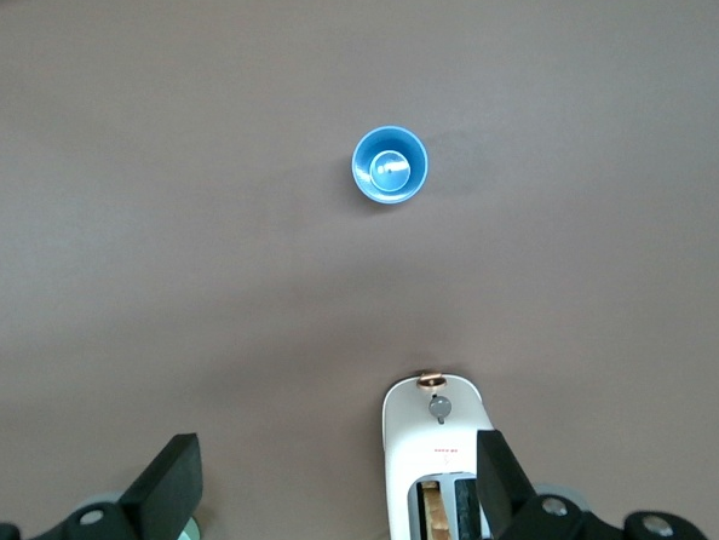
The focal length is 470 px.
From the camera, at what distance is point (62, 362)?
68.3cm

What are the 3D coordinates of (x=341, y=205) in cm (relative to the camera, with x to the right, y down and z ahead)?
(-2.3, -8.5, 62.0)

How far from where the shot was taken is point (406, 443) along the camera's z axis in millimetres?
509

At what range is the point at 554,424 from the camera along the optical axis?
0.642 meters

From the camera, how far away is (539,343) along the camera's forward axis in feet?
2.055

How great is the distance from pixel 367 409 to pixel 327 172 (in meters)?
0.332

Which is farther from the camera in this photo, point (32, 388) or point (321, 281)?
point (32, 388)

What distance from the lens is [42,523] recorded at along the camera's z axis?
0.726m

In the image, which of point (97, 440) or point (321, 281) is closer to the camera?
point (321, 281)

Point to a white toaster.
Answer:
[433,466]

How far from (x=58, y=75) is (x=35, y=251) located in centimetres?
24.0

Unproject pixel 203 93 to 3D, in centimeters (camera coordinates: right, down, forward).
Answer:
(-20.2, -22.9, 61.1)

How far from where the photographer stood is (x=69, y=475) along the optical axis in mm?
710

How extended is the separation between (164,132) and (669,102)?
2.125ft

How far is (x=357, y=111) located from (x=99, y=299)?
443 millimetres

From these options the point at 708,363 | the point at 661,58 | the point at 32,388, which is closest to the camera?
the point at 661,58

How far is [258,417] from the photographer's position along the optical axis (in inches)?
26.49

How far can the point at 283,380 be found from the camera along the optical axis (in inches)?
26.05
